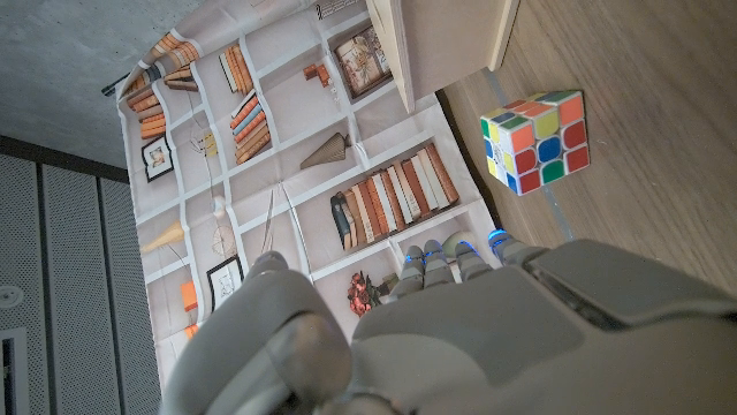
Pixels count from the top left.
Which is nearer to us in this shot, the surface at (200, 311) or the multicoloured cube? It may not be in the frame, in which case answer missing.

the multicoloured cube

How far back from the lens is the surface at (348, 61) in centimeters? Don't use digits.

sixty-one centimetres

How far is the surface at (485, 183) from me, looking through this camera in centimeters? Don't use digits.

forty-eight centimetres

